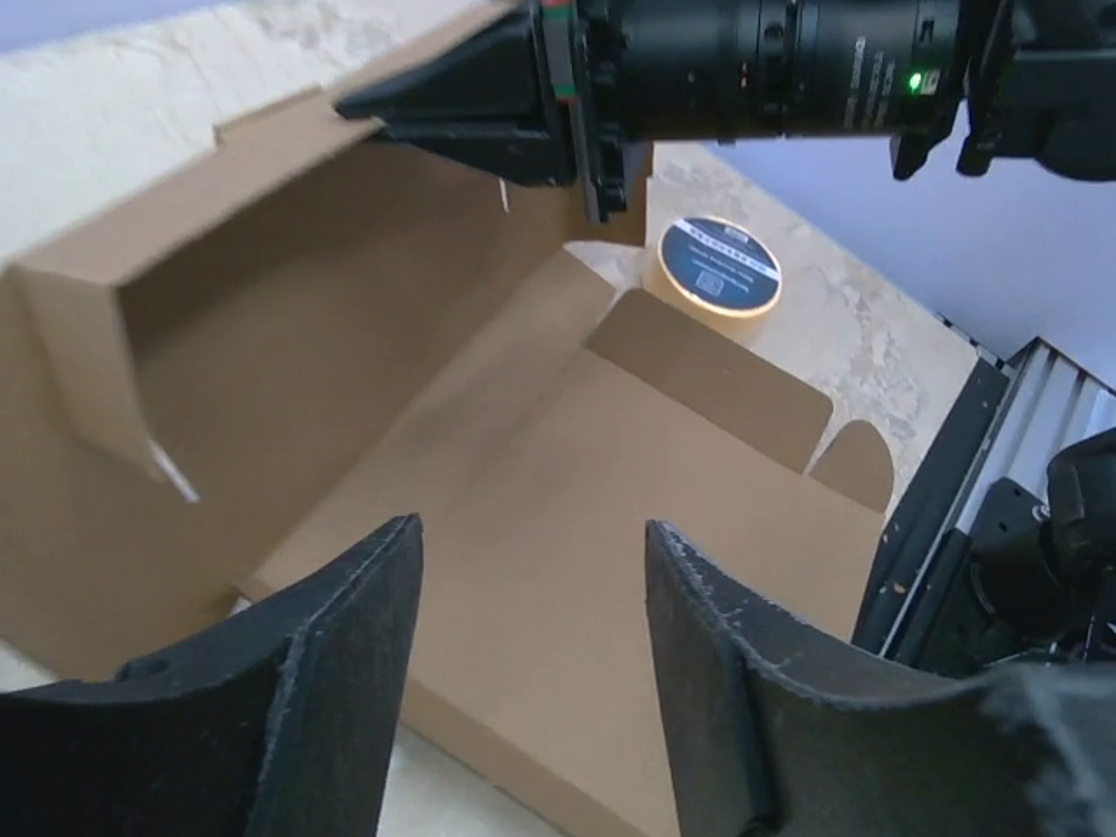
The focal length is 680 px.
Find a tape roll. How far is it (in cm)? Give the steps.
Location: (715, 265)
Edge pixels: (661, 237), (778, 296)
Size in the image = √((778 − 661)² + (296 − 237)²) = 131 px
True size ≈ 9.7 cm
Distance from the camera = focal length × true size / size in the image = 680 × 9.7 / 131 = 50.4 cm
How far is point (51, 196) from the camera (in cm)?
43.6
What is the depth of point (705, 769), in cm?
9.0
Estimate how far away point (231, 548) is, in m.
0.322
